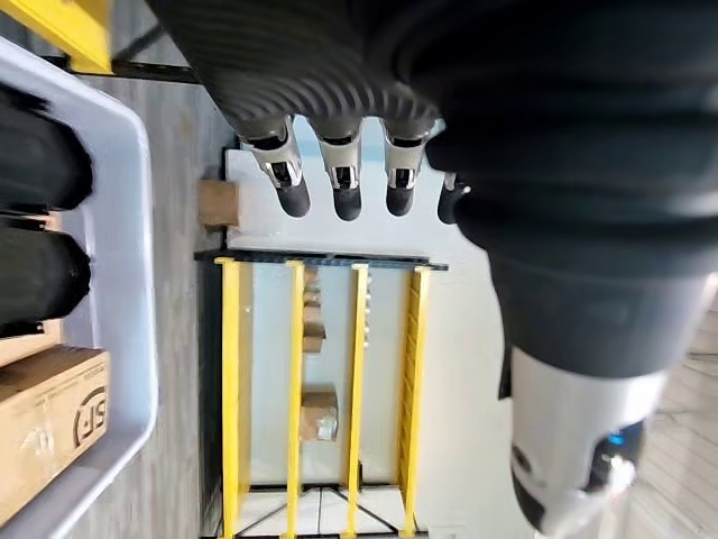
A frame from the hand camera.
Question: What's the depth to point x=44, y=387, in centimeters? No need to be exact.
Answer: Close to 40 cm.

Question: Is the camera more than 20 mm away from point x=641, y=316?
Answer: Yes.

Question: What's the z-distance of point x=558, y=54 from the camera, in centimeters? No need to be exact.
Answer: It's roughly 4 cm from the lens.

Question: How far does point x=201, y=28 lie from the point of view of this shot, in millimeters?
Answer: About 71 mm from the camera.

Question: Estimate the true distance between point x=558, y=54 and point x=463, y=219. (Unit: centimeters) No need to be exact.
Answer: Approximately 3 cm.

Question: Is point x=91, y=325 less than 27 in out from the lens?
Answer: Yes.

